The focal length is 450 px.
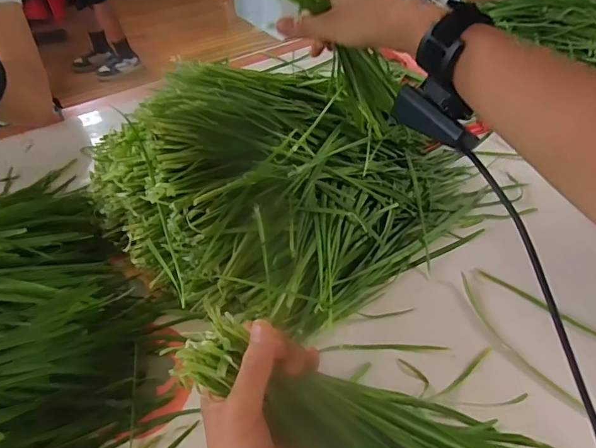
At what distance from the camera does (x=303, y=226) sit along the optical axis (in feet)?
1.39

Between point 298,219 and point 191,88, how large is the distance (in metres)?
0.19

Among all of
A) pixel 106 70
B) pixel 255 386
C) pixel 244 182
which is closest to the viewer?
pixel 255 386

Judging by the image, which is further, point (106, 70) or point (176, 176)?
point (106, 70)

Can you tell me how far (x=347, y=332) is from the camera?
1.287ft

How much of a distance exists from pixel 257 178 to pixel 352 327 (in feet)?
0.53

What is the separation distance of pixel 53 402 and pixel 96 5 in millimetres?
2215

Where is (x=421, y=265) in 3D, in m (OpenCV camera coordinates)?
(0.122, 0.041, 0.441)

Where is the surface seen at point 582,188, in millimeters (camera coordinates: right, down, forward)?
(160, -20, 253)

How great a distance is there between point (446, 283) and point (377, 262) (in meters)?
0.07

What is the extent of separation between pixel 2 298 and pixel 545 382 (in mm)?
445

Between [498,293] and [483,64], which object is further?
[498,293]

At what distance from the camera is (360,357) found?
379 millimetres

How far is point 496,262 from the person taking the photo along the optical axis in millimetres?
439

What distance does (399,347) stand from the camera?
386 millimetres

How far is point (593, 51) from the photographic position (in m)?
0.60

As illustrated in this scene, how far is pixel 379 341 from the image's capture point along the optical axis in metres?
0.39

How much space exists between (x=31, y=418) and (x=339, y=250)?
11.17 inches

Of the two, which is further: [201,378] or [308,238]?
[308,238]

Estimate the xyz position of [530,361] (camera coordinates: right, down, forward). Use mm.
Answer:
(193, 114, 373)

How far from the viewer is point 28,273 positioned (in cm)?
39.6

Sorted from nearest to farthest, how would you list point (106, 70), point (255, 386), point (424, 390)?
point (255, 386) → point (424, 390) → point (106, 70)

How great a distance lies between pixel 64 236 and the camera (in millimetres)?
440
